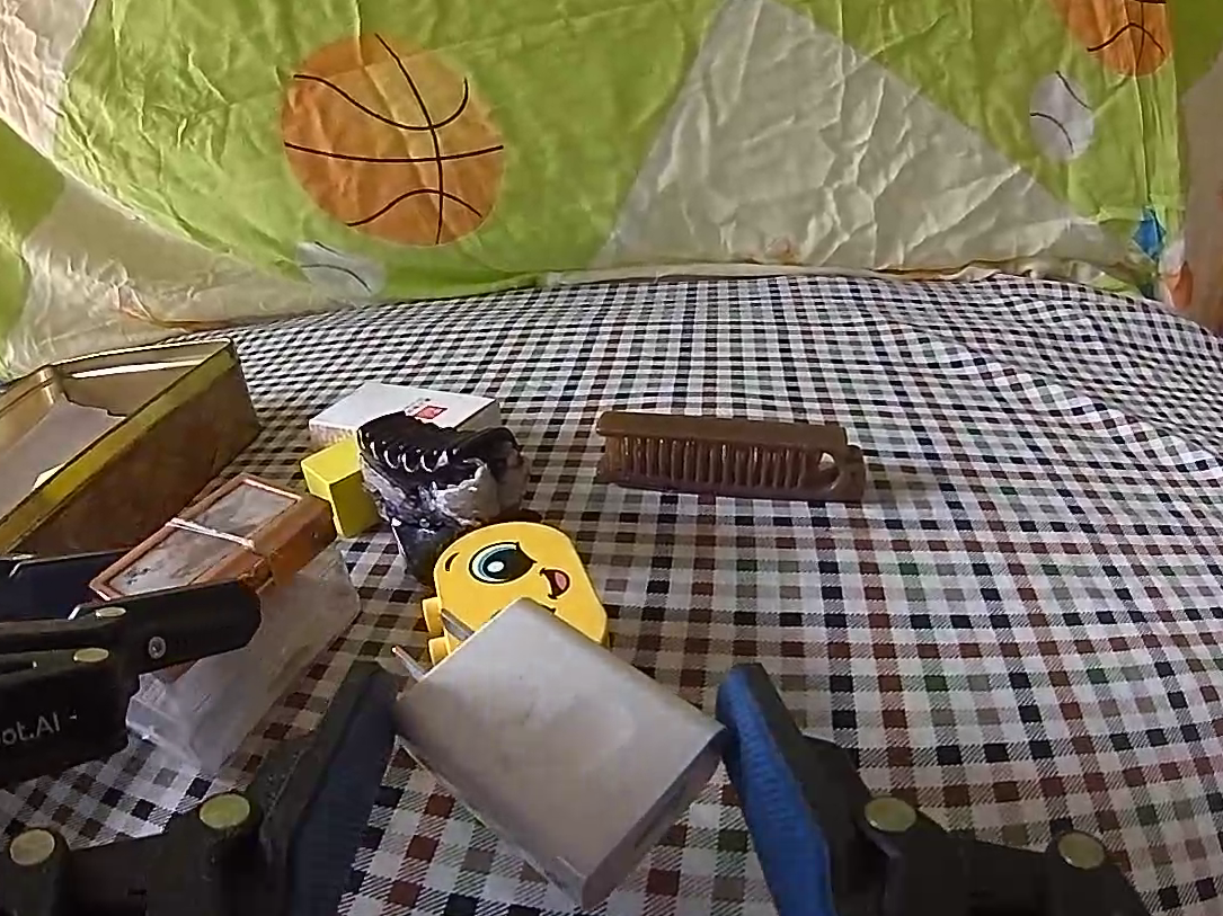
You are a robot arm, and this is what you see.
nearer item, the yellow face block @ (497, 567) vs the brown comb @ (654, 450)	yellow face block
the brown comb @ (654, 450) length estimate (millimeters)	95
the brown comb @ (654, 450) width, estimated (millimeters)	27
